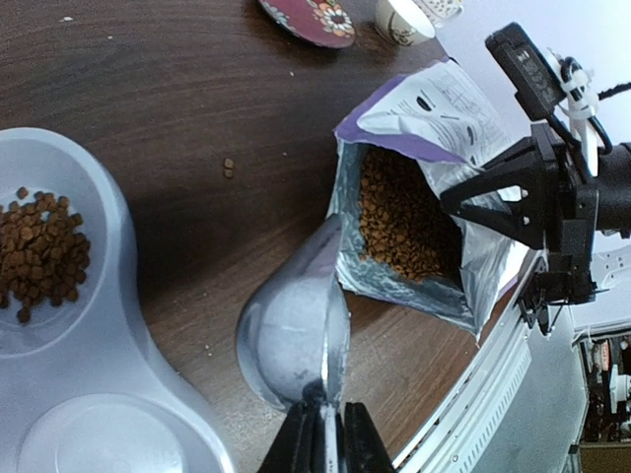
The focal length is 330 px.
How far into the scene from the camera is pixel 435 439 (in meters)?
0.320

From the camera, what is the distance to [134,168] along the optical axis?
0.721 feet

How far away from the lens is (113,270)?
0.153 m

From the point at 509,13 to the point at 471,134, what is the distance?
24.17 inches

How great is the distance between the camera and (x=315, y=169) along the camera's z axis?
0.321 meters

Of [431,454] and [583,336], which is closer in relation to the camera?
[431,454]

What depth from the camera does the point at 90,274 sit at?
174 millimetres

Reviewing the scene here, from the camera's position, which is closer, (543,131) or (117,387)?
(117,387)

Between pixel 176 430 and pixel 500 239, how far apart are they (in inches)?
10.38

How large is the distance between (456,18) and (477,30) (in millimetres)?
64

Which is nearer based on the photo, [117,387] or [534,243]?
[117,387]

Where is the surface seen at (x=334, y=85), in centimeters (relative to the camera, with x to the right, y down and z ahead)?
(1.3, -19.8, 37.6)

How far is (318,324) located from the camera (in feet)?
0.311

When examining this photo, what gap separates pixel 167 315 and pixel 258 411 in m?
0.099

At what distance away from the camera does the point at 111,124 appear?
0.214 metres

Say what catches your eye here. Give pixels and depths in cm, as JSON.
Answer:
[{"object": "food", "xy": [404, 212], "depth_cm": 31.8}]

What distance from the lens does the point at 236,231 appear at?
257mm

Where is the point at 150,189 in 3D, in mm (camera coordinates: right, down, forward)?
(-131, -43, 224)
